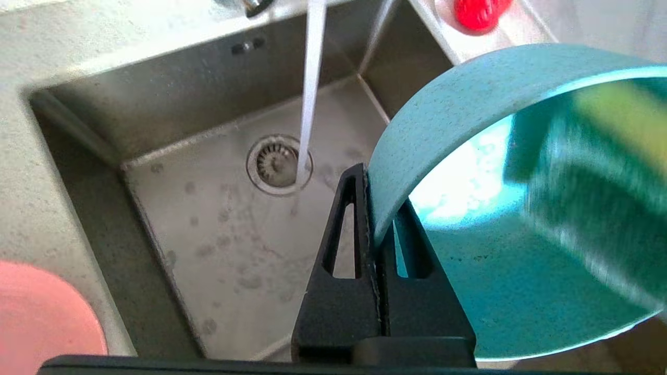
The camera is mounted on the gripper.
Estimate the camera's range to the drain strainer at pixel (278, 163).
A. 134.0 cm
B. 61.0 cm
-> B. 61.0 cm
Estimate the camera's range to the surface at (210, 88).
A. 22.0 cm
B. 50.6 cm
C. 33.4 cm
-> B. 50.6 cm
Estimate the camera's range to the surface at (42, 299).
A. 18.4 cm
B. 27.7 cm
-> B. 27.7 cm
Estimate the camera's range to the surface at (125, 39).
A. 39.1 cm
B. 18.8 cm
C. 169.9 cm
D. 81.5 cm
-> A. 39.1 cm
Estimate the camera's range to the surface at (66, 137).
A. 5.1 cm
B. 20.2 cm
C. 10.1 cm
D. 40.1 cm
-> D. 40.1 cm
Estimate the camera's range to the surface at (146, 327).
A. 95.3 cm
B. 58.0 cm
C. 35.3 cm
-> C. 35.3 cm
